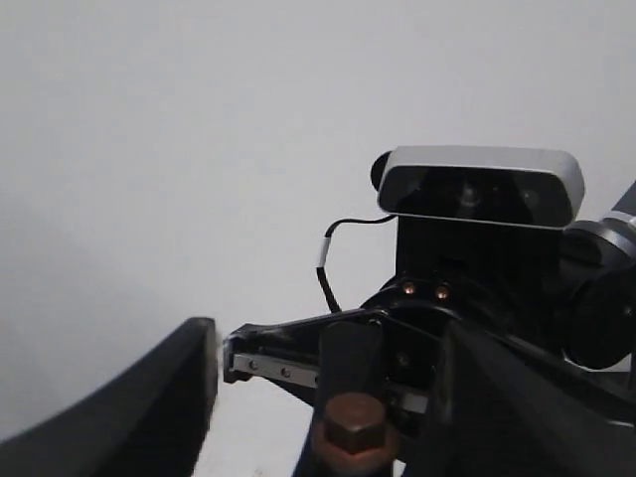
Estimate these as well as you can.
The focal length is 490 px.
Need depth of pixel (432, 415) from the camera. Roughly is fine.
5 inches
Find the distance between pixel (604, 69) and pixel (50, 204). Roughly is fine.
29 inches
Report the point-to-point distance between pixel (421, 246) and pixel (432, 415). Roughly is fine.
4 inches
Which sits in front relative to the camera, pixel (496, 168) or pixel (50, 204)?
pixel (496, 168)
Please identify which of pixel (338, 36) and pixel (421, 246) is nearest the camera.
pixel (421, 246)
Pixel (150, 72) — depth? Roughly is fine.
24 inches
Looking at this photo, what's the depth of pixel (604, 69)? Roughly is fine.
22 inches
Can you estimate how far pixel (338, 36) is from pixel (496, 168)? Roughly is fine.
18 inches
